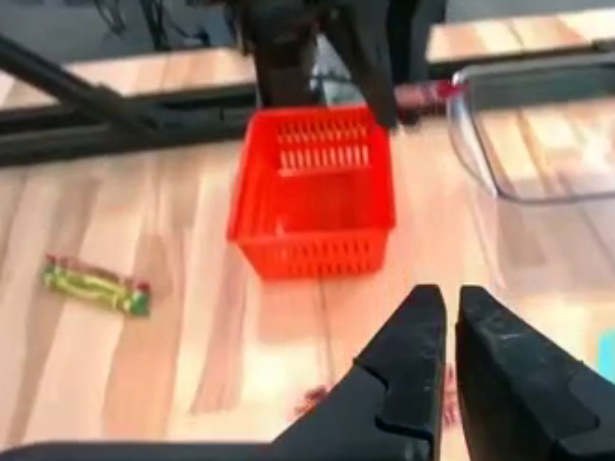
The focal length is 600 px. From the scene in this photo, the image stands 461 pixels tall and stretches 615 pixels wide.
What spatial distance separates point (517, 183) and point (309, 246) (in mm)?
197

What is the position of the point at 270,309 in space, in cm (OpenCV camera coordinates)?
(-2.4, 5.5, 43.2)

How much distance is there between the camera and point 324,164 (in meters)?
0.53

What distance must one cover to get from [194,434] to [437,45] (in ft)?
1.62

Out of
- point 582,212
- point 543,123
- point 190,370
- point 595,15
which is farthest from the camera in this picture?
point 595,15

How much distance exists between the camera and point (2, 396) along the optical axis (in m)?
0.41

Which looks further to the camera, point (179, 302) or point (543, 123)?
point (543, 123)

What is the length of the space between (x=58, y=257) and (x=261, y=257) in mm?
177

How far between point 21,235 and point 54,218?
0.090 ft

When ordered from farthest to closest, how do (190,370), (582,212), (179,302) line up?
(179,302) > (190,370) > (582,212)

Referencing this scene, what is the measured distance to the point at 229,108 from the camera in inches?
23.51

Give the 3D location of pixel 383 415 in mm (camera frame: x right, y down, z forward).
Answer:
(8, 19, 62)

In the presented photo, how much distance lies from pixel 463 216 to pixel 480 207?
0.057 ft

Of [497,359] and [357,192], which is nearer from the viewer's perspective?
[497,359]

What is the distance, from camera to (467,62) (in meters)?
0.62

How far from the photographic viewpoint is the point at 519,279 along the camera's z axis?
418 mm

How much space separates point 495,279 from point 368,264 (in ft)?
0.30

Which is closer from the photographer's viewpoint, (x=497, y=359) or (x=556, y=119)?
(x=497, y=359)

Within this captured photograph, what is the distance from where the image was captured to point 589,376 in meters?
0.07

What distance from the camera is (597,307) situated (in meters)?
0.39

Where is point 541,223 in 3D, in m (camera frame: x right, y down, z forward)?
(0.146, -0.004, 0.358)

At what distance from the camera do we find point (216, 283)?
0.46 meters

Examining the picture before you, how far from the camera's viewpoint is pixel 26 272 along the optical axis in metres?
0.49
